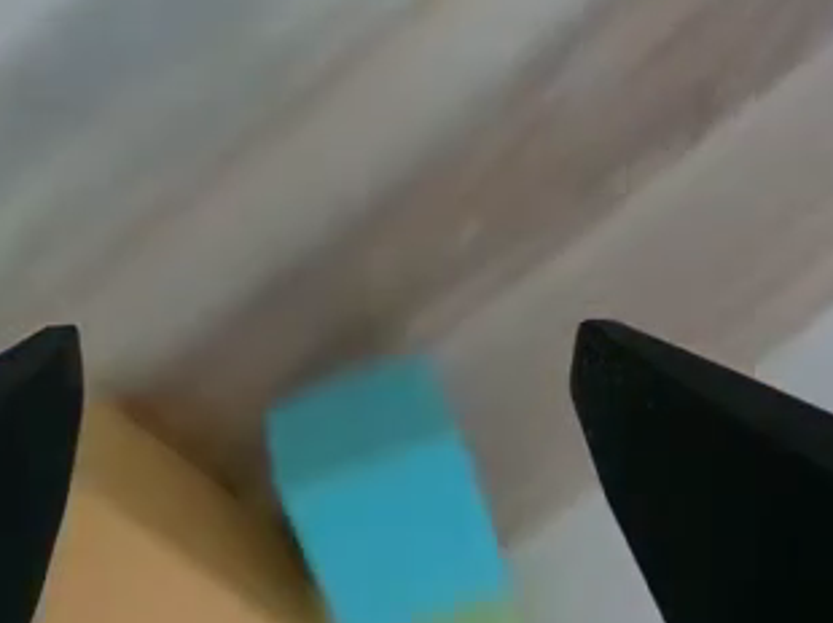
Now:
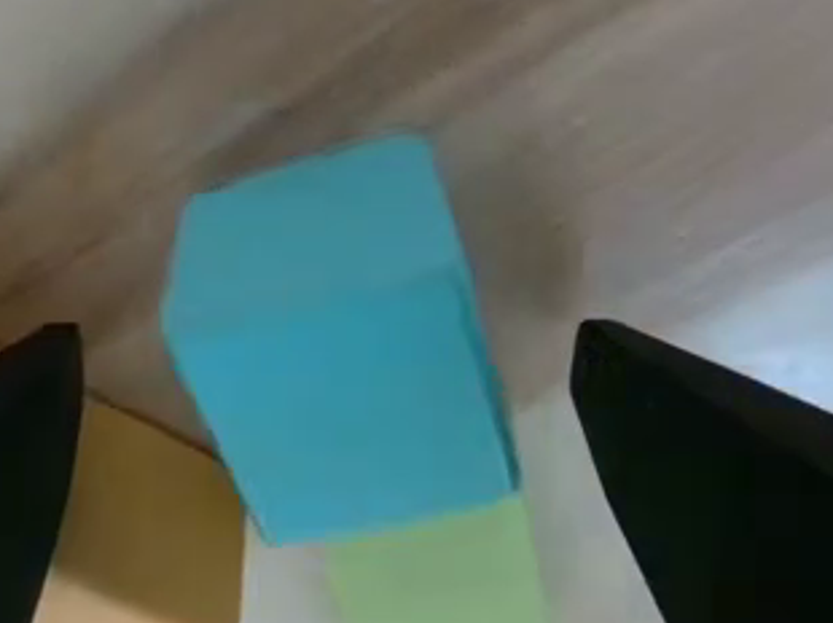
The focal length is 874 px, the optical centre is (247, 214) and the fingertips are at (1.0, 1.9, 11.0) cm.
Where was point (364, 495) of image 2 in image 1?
[417, 587]
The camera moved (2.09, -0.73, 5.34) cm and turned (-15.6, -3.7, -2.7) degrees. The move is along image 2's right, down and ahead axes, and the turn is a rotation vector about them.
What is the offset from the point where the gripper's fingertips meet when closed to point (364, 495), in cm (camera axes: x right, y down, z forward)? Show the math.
Match in image 1: (417, 587)
Lens distortion: small
Without the rotation = (417, 587) rotated by (15.6, 3.7, 2.7) degrees = (450, 341)
Disparity in y = 341 − 495 = -154 px
Pixels from centre = 341 − 214 = 127 px
Depth = (focal length × move down − pixels from centre × move ahead) / disparity = (874 × (-0.73) − 127 × 5.34) / (-154) = (-638.02 − 678.18) / (-154) = -1316.2 / (-154) = 8.5 cm
Right of the camera = (x − centre x) × depth / focal length = (364 − 247) × 8.5 / 874 = 1.1 cm
Down from the camera = (y − centre y) × depth / focal length = (495 − 214) × 8.5 / 874 = 2.7 cm
From the fingertips = (right, down, depth) − fingertips = (1.1, 2.7, 8.5) − (1.0, 1.9, 11.0) = (0.1, 0.8, -2.5) cm
Between the fingers? maybe
